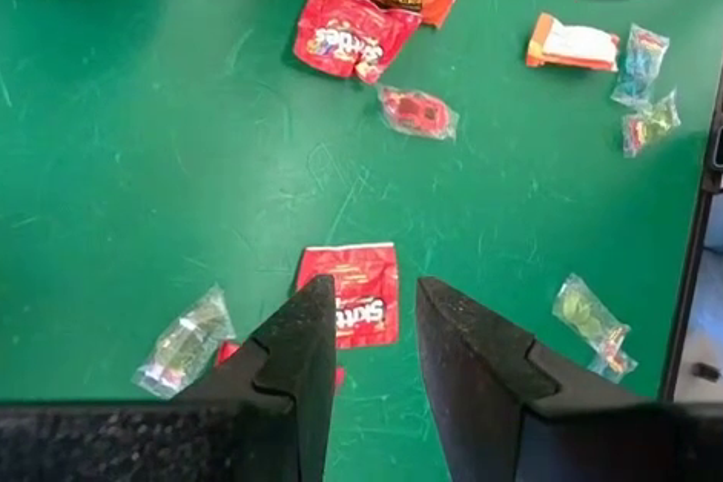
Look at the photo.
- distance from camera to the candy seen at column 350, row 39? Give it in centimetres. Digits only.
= 34.3
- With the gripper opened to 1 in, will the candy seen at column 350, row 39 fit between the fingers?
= no
